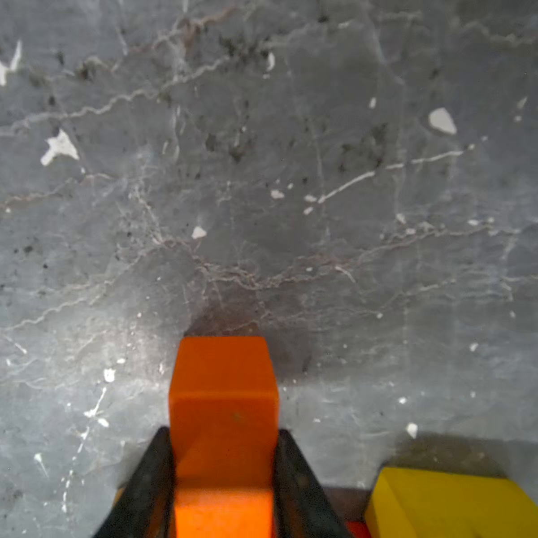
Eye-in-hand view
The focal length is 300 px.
Estimate the gripper-frame move that brings the fingertips to the yellow block at (421, 503). Report lengths in centimeters.
right by 7.0; down by 3.5; forward by 0.2

